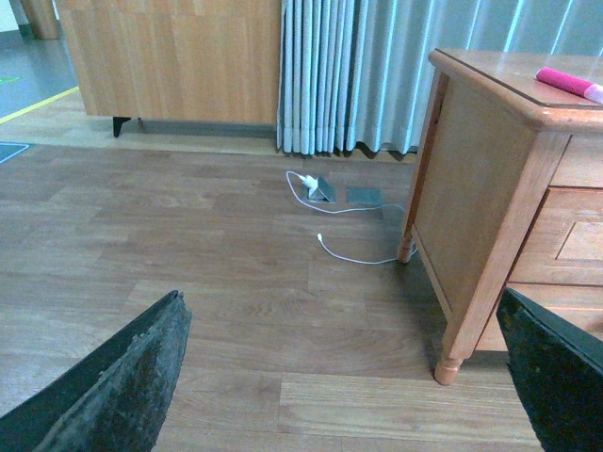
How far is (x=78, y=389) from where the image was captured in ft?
0.211

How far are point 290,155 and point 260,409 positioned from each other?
113.8 cm

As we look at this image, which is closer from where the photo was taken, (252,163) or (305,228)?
(305,228)

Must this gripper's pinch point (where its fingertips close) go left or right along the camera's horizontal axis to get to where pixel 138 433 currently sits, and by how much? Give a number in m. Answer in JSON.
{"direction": "left", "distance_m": 0.044}

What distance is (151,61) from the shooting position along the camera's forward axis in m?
1.505

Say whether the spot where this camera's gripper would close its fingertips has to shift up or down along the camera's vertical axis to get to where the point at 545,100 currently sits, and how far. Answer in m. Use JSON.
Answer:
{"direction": "up", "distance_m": 0.162}

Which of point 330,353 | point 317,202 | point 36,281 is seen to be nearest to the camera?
point 330,353

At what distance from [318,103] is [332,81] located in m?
0.098

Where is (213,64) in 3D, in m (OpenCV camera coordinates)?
(-0.354, -0.671, 1.503)

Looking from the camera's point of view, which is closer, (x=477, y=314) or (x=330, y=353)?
(x=477, y=314)

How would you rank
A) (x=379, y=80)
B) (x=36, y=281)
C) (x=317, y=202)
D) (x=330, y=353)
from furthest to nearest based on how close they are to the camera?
(x=379, y=80), (x=317, y=202), (x=36, y=281), (x=330, y=353)

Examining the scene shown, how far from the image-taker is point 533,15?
1291 mm

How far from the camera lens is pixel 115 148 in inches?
62.39

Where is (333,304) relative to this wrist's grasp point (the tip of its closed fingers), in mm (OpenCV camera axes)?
(63, 151, 772)

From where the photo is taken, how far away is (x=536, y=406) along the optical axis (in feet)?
0.277

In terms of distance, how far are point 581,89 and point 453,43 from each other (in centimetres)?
113.5

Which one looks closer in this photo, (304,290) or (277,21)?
(304,290)

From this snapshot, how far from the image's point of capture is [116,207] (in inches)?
46.82

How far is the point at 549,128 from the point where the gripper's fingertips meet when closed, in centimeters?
40.6

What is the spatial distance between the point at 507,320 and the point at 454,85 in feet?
2.243

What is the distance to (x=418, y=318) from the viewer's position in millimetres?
846

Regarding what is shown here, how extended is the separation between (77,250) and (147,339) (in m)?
1.084

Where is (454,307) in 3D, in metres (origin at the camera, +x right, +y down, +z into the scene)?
(0.255, 0.127, 0.625)

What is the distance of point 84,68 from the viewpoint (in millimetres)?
1532

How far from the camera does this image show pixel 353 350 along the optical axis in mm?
764

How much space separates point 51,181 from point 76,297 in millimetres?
666

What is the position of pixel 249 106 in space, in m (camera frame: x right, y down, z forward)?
(-0.224, -0.533, 1.604)
